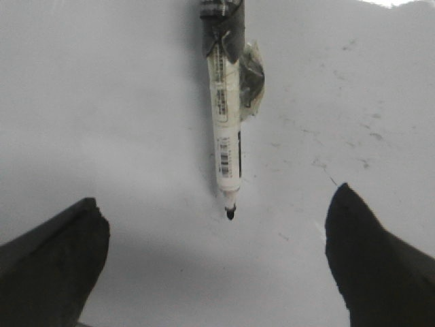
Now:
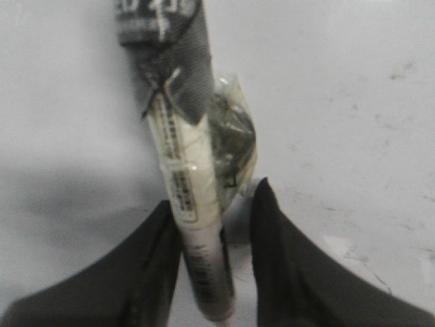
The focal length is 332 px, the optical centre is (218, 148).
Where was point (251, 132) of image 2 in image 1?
[262, 75]
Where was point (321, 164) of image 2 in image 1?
[301, 100]
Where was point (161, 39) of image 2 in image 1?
[223, 14]
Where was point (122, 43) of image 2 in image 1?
[202, 16]
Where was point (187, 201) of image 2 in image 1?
[223, 109]
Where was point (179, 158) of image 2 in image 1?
[222, 81]
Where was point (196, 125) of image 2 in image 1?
[233, 63]
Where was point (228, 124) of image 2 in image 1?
[249, 68]
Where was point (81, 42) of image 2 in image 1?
[166, 15]
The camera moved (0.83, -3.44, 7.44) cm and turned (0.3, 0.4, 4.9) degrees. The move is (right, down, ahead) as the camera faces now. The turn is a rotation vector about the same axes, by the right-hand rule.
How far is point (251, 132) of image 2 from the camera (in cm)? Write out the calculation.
Same point in image 1: (262, 75)
Lens distortion: small
Corrected for the turn = (262, 75) rotated by (-0.3, -0.4, -4.9) degrees = (253, 73)
Parallax in y = 73 - 132 = -59 px
Pixels from centre = 73 - 148 = -75 px
Depth = (focal length * move down - pixels from centre * move ahead) / parallax = (332 * (-3.44) - (-75) * 7.44) / (-59) = (-1142.08 - (-558)) / (-59) = -584.08 / (-59) = 9.9 cm
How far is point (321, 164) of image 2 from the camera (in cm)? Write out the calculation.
Same point in image 1: (301, 100)
Lens distortion: small
Corrected for the turn = (301, 100) rotated by (-0.3, -0.4, -4.9) degrees = (294, 95)
Parallax in y = 95 - 164 = -69 px
Pixels from centre = 95 - 148 = -53 px
Depth = (focal length * move down - pixels from centre * move ahead) / parallax = (332 * (-3.44) - (-53) * 7.44) / (-69) = (-1142.08 - (-394.32)) / (-69) = -747.76 / (-69) = 10.8 cm
